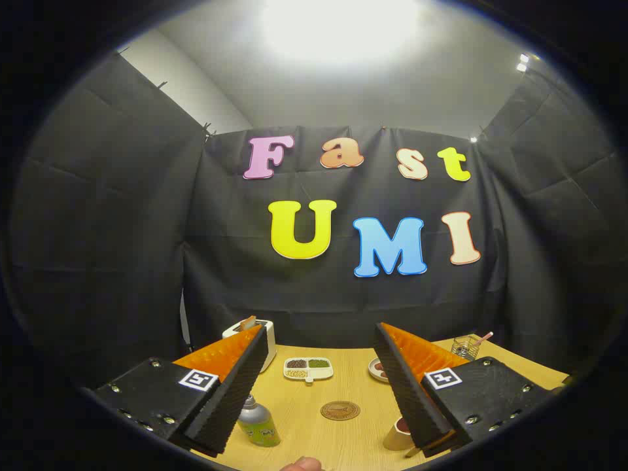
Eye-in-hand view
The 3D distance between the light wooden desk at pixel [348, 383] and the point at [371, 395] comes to 3.8 inches.
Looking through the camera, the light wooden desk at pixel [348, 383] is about 18.6 inches away.
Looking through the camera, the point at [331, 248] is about 36.8 inches away.
